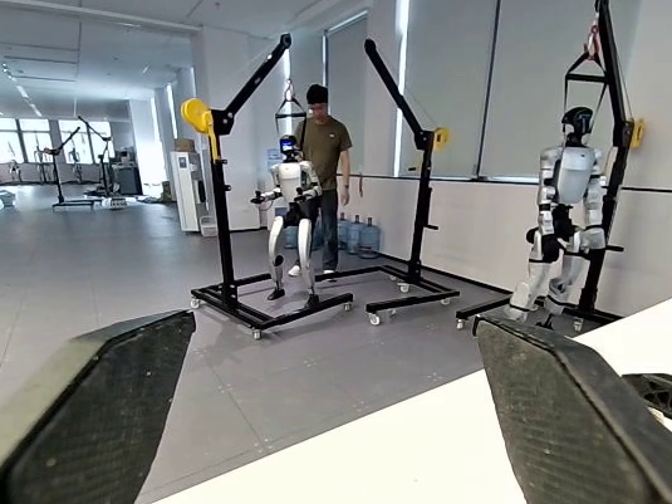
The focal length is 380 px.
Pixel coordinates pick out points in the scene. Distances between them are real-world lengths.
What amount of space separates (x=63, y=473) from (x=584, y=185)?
231.1 centimetres

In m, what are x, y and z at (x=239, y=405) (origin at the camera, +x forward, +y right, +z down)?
(1.769, -0.464, 0.735)

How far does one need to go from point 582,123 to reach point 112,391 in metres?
2.273

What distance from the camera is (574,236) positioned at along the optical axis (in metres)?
2.010

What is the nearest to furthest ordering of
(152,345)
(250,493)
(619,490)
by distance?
(619,490) → (152,345) → (250,493)

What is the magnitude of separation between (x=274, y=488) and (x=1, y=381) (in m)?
2.288

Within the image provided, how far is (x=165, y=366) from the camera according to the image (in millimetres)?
85

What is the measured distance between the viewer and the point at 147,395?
7.8cm

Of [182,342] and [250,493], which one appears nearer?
[182,342]

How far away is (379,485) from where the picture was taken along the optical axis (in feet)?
1.353

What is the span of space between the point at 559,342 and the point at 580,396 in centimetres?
1.3

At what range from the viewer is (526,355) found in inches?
2.85

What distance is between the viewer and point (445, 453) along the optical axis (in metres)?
0.462

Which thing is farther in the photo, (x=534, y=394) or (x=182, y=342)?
(x=182, y=342)

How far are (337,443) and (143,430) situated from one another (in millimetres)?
458

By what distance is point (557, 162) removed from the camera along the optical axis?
1.837 metres

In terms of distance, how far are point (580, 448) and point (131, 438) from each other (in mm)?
81

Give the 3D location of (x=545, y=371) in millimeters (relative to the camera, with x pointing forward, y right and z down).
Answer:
(67, 38, 22)

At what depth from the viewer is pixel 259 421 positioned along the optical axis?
165.2 cm

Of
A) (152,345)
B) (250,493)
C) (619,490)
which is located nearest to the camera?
(619,490)

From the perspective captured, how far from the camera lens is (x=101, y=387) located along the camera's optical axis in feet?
0.216

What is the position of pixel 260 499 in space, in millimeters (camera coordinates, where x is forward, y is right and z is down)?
(396, -83, 272)

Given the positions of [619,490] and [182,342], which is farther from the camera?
[182,342]
